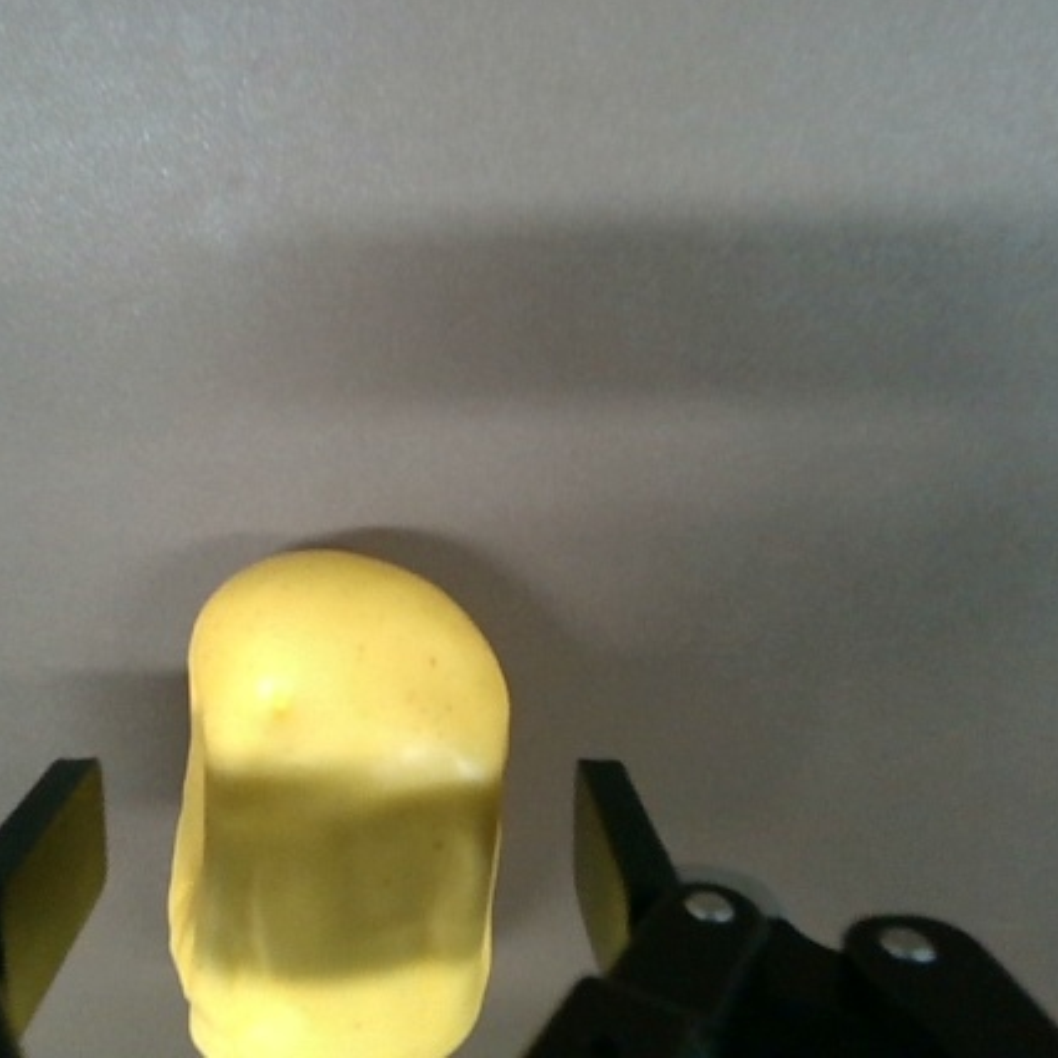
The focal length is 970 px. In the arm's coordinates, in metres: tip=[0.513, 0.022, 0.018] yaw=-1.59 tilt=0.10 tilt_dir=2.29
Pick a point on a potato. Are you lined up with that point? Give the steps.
Potato: pixel (341, 823)
Where the gripper would land: (339, 836)
Gap right in the image: about 0.005 m
Gap up in the image: about 0.018 m
Image right, in the arm's axes = (cos(yaw), sin(yaw)) = (cos(-1.59), sin(-1.59)) = (-0.019, -1.000)
Image up, in the arm's axes = (-sin(yaw), cos(yaw)) = (1.000, -0.019)
Move = gap right * image right + gap up * image up = 0.005 * (-0.019, -1.000) + 0.018 * (1.000, -0.019) = (0.018, -0.005) m
Target = tip + move = (0.513, 0.022) + (0.018, -0.005) = (0.531, 0.017) m
Distance to move = sqrt(0.018^2 + (-0.005)^2) = 0.019 m
Lined up (within 0.02 m)? 0.019 < 0.02, so yes
